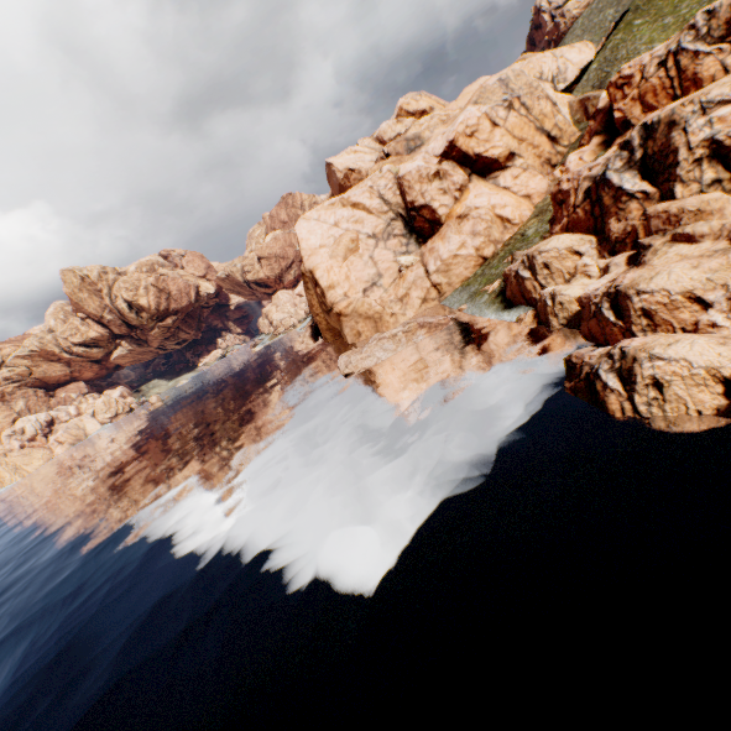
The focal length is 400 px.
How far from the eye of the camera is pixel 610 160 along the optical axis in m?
27.0

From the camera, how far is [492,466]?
1728 cm

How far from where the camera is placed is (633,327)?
63.8ft

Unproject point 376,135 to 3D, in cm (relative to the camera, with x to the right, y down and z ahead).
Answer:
(219, -4610, 7843)

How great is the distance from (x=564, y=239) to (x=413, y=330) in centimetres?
1582

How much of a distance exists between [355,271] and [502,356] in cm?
3629

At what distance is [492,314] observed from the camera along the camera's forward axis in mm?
35926

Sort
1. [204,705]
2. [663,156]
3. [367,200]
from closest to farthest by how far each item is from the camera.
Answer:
[204,705], [663,156], [367,200]

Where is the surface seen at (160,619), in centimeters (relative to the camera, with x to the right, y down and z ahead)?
(-977, 1203, 1881)

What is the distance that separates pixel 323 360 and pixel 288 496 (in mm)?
31692

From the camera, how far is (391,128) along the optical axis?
76.1 m

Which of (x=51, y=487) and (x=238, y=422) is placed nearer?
(x=238, y=422)

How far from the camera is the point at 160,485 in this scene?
3809 cm

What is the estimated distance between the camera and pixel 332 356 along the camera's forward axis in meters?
53.6

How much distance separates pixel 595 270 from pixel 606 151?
31.4 metres

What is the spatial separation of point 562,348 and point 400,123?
69530 millimetres

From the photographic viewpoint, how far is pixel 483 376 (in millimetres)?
25784

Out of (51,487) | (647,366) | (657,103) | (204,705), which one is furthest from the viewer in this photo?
(51,487)

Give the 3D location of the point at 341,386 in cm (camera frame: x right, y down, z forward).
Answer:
(-233, 202, 3887)

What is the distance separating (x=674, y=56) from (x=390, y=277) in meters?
38.0

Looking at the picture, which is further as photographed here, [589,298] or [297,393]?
[297,393]

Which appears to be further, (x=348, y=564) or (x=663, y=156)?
(x=663, y=156)

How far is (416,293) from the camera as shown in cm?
5329
